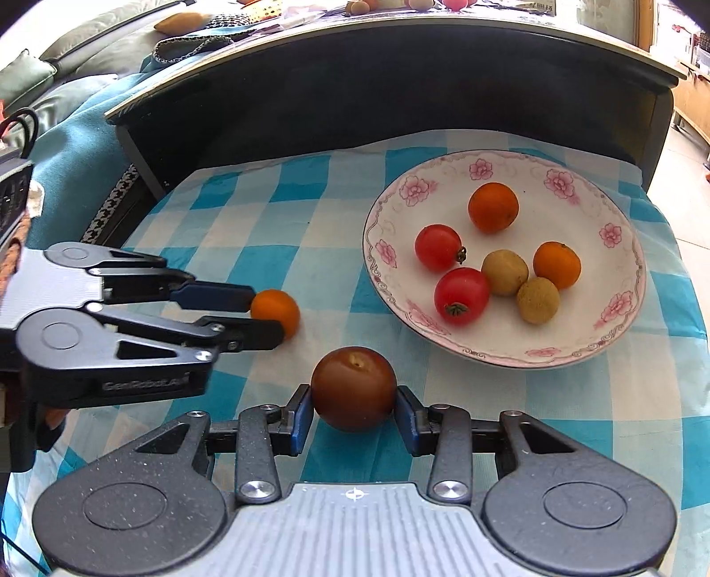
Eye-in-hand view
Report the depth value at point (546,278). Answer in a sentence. The camera sees point (546,278) at a depth of 16.0 centimeters.
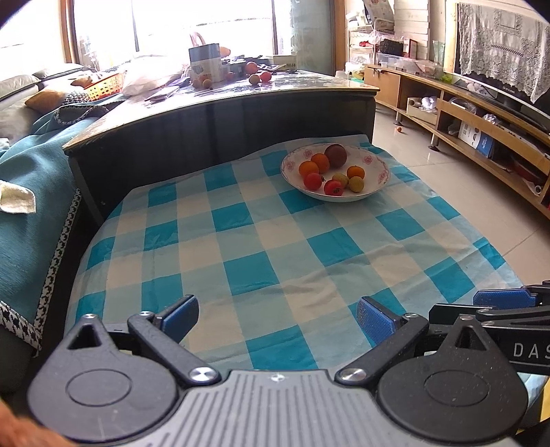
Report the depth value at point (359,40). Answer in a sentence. The camera sees point (359,40) at a depth of 164.2 centimeters.
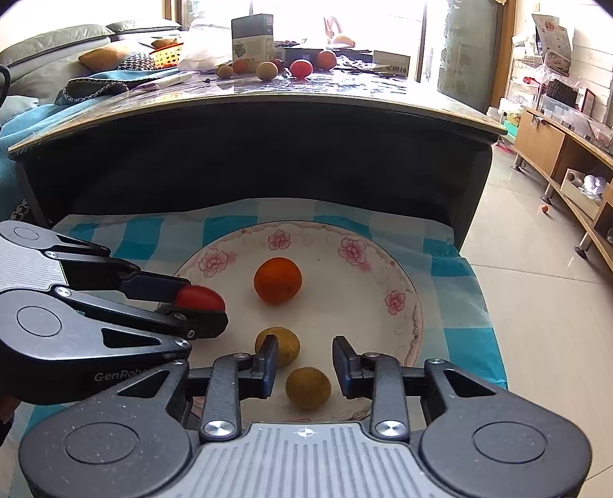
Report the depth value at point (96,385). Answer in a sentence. The camera sees point (96,385) at a depth of 7.1 centimeters.
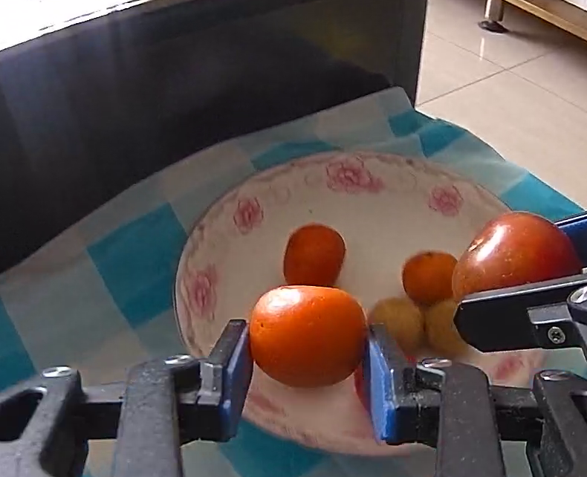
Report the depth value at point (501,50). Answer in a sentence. The camera sees point (501,50) at a depth of 114.9 centimeters.
